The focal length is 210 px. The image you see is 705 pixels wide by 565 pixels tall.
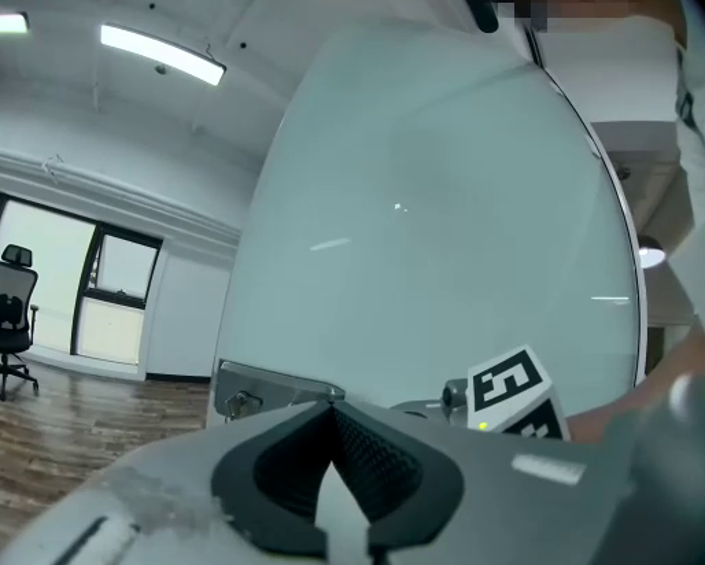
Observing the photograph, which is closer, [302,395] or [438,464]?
[438,464]

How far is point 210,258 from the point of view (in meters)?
2.251

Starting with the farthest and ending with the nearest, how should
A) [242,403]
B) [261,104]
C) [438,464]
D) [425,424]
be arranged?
[261,104] → [242,403] → [425,424] → [438,464]

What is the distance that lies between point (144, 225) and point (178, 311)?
3.698 ft

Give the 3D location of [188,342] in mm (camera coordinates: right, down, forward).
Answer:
(-1995, 730, 2004)

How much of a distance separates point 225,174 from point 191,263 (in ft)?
4.215

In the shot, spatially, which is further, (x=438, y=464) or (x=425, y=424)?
(x=425, y=424)

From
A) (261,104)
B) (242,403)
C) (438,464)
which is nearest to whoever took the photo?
(438,464)

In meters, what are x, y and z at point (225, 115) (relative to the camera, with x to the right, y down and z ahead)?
(-1.420, -2.022, 1.804)

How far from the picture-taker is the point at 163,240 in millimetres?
1823

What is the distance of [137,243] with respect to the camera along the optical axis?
66.42 inches

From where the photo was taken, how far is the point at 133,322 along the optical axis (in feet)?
5.348

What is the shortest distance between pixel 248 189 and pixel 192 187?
769mm

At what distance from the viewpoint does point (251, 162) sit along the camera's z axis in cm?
256.7

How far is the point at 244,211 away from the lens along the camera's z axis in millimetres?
2511

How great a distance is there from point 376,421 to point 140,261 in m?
3.029

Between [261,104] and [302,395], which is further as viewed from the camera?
[261,104]

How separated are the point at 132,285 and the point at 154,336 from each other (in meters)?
0.684

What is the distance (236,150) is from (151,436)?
341.7cm

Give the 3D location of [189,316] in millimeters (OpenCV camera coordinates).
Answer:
(-1968, 400, 2040)

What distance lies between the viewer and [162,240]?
1.846m

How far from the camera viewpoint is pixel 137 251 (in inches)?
66.80

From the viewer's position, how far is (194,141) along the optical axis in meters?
1.931
